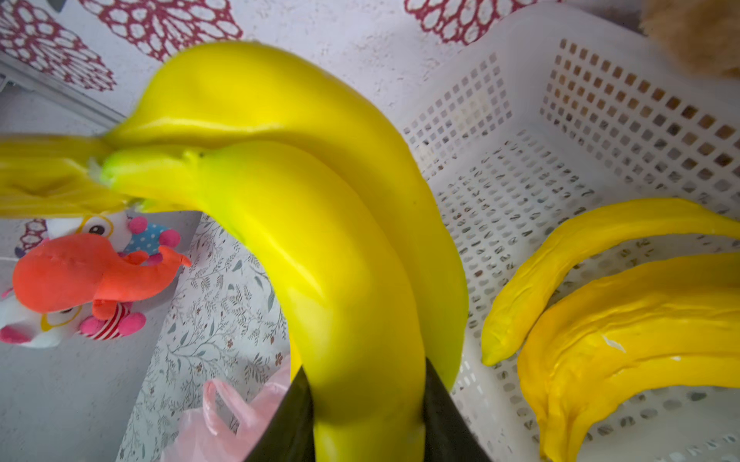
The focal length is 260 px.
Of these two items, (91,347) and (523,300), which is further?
(91,347)

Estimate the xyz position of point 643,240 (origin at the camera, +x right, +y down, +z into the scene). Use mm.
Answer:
(242, 12, 226)

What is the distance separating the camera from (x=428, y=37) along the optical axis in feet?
0.943

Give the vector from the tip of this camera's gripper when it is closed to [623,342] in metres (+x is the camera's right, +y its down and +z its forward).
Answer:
(0.166, 0.020, 0.072)

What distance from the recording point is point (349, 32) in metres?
0.298

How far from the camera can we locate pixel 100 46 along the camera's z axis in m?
0.385

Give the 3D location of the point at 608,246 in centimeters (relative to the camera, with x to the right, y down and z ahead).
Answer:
(20.3, 1.6, 21.7)

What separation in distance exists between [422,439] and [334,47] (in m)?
0.365

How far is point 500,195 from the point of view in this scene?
0.298m

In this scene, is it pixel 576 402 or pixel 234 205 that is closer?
pixel 234 205

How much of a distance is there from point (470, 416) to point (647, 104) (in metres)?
0.286

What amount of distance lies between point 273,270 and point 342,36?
32.4 cm

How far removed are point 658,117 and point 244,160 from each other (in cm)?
28.3

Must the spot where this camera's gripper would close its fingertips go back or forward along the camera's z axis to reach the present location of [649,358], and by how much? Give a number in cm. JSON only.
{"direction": "forward", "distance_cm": 7.3}

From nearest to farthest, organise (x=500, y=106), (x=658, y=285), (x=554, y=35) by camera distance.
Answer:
(x=658, y=285) < (x=554, y=35) < (x=500, y=106)

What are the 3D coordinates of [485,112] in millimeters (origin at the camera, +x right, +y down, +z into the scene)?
(135, -121, 295)

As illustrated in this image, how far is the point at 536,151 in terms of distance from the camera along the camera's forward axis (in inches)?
11.45

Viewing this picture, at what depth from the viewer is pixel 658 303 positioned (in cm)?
16.2

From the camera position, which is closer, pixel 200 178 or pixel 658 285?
pixel 200 178

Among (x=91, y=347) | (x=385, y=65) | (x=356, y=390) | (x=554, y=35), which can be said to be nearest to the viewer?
(x=356, y=390)

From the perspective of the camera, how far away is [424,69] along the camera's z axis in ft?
1.065

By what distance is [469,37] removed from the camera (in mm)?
279

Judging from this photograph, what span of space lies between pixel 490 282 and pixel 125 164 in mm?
296

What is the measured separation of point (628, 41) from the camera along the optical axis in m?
0.189

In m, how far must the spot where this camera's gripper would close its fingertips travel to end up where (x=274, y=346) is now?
0.367

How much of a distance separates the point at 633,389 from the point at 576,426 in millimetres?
46

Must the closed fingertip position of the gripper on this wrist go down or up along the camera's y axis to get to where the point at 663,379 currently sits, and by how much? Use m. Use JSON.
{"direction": "down", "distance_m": 0.043}
